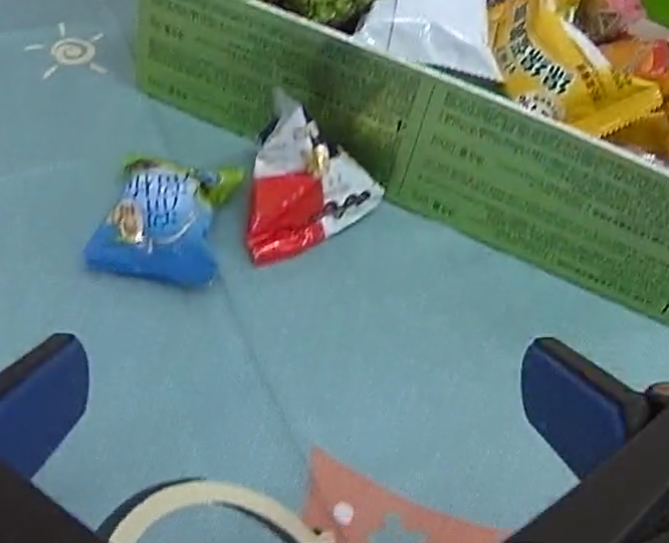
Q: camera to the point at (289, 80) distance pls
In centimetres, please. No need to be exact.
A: 30 centimetres.
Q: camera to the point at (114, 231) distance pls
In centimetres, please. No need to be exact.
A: 26 centimetres.
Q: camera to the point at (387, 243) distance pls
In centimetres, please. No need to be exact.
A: 30 centimetres.
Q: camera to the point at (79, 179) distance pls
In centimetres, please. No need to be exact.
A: 29 centimetres.
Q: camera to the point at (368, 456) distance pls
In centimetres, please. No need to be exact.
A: 24 centimetres.
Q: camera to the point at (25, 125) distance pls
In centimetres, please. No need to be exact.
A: 31 centimetres.
